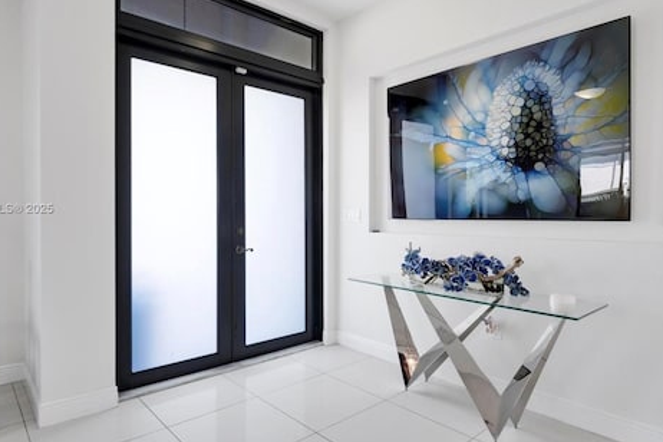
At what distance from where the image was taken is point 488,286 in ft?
8.12

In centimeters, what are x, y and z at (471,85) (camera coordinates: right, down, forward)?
(101, -98, 294)

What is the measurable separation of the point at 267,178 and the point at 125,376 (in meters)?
1.86

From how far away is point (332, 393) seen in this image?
2896mm

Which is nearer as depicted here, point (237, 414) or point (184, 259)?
point (237, 414)

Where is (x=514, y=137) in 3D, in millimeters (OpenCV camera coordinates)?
(1209, -557, 2700)

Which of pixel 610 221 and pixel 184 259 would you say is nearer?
pixel 610 221

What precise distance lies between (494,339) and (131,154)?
2.84 m

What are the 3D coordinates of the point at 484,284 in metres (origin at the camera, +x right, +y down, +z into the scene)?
(0.92, 0.38, 2.48)

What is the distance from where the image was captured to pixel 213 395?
113 inches

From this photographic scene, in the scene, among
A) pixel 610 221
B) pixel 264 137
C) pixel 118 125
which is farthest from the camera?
pixel 264 137

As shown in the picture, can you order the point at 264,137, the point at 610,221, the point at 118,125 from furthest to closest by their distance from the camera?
the point at 264,137
the point at 118,125
the point at 610,221

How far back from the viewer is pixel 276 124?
3.67m

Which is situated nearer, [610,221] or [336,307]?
[610,221]

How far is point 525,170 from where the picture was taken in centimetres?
267

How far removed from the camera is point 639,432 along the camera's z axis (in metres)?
2.22

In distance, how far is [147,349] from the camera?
2994 millimetres

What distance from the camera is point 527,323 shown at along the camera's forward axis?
2685 mm

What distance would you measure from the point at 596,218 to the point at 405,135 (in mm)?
1548

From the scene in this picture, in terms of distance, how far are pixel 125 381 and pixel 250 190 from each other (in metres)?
1.69

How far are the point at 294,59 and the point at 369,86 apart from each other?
744 mm

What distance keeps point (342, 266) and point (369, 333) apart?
0.68 metres

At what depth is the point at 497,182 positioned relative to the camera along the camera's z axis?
9.23 feet
